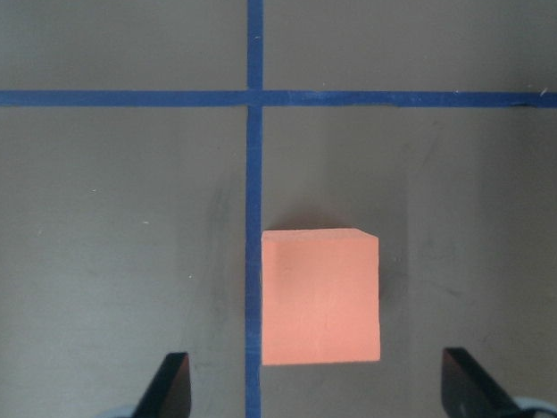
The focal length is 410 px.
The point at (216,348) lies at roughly 26.7 cm from the camera.
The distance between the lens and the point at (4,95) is 25.7 cm.
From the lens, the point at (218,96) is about 25.9 cm away.
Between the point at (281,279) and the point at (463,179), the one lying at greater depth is the point at (463,179).
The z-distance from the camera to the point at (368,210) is 26.4 cm.
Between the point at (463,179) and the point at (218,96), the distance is 16.4 cm.
